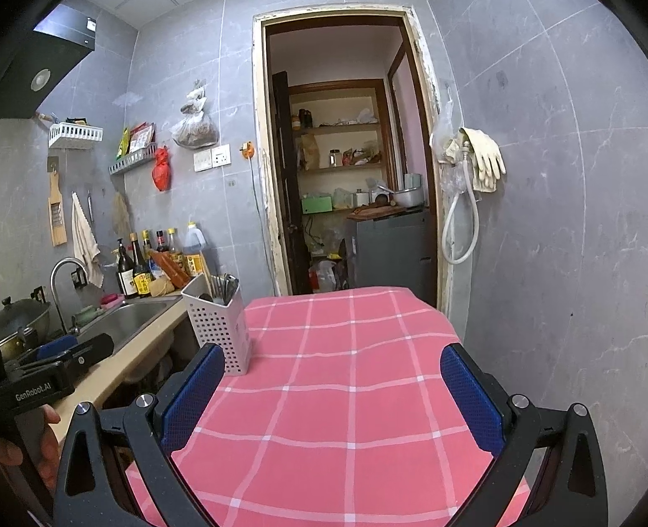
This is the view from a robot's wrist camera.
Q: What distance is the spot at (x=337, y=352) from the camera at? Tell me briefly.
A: Depth: 0.456m.
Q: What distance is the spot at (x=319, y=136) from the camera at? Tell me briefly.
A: Depth: 2.180m.
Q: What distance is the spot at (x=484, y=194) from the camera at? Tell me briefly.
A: Depth: 0.815m.
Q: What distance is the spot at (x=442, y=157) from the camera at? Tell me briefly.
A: Depth: 0.874m.
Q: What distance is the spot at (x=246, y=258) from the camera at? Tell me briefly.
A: Depth: 1.037m.
